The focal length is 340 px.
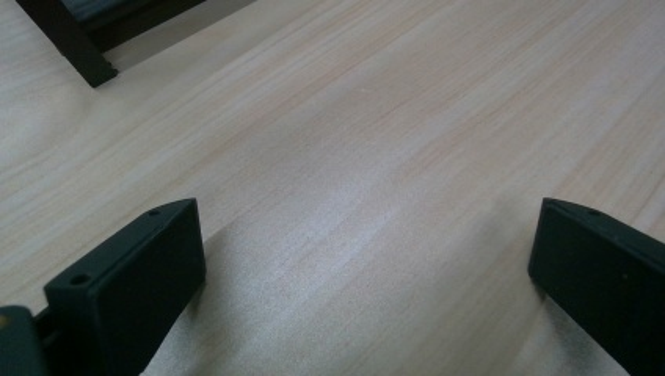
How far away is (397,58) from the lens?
13.3 centimetres

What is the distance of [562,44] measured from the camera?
0.135 m

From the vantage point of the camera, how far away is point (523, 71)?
128 mm

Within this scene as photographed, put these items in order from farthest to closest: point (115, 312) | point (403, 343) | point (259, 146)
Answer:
point (259, 146) → point (403, 343) → point (115, 312)

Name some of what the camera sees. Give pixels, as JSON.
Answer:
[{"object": "rack", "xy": [76, 50]}]

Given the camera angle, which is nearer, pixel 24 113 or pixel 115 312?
pixel 115 312

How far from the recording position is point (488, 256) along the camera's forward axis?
0.094 meters

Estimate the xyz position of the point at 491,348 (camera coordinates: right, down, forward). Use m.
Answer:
(0.039, 0.039, 0.083)

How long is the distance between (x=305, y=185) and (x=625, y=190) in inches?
3.84

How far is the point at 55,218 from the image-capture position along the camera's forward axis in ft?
0.339

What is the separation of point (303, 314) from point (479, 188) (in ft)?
0.208

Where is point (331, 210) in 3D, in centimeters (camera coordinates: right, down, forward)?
(0.0, 0.7, 10.1)

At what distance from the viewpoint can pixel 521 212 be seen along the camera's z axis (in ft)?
0.328

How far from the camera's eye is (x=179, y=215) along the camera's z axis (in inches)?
2.91

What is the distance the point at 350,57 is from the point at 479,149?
6.1 cm

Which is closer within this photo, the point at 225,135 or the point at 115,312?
the point at 115,312

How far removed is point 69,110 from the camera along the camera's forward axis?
0.125 m
